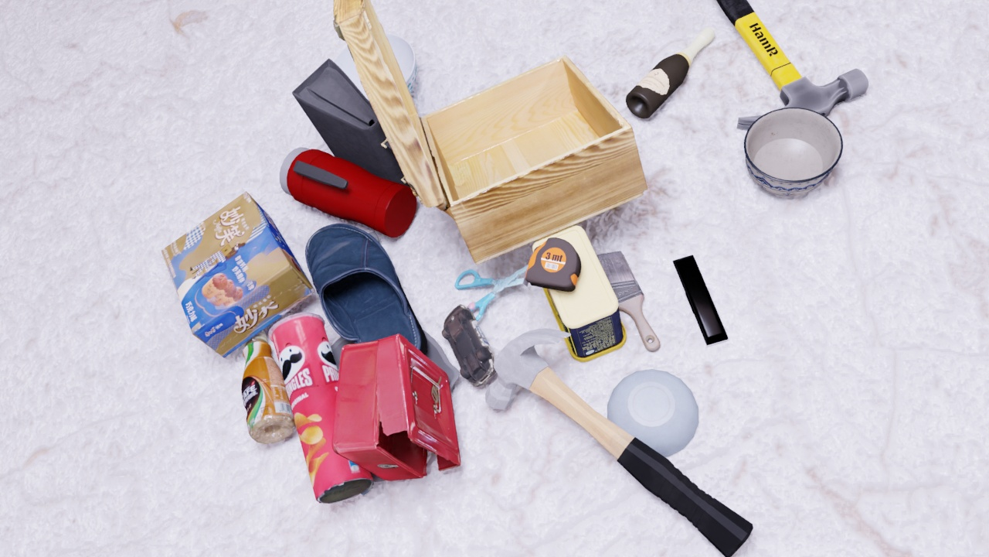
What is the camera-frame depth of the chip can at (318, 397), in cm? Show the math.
Edge pixels: (293, 315), (346, 499)
True span across the line of sight ≈ 23.5 cm
Span in the image = √((346 − 293)² + (499 − 315)²) = 191 px
Focal length ≈ 710 px
Distance = focal length × true span ÷ span in the image = 710 × 23.5 ÷ 191 = 87.4 cm
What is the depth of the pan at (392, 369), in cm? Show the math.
Edge pixels: (367, 235), (391, 480)
True span across the line of sight ≈ 32.8 cm
Span in the image = √((391 − 367)² + (480 − 235)²) = 246 px
Distance = focal length × true span ÷ span in the image = 710 × 32.8 ÷ 246 = 94.7 cm
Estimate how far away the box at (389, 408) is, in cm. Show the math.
Edge pixels: (396, 335), (396, 480)
True span across the line of sight ≈ 16.4 cm
Span in the image = 480 − 335 = 145 px
Distance = focal length × true span ÷ span in the image = 710 × 16.4 ÷ 145 = 80.3 cm
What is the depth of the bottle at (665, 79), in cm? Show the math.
Edge pixels: (710, 29), (631, 113)
True span across the line of sight ≈ 16.7 cm
Span in the image = √((710 − 631)² + (113 − 29)²) = 115 px
Distance = focal length × true span ÷ span in the image = 710 × 16.7 ÷ 115 = 103.1 cm
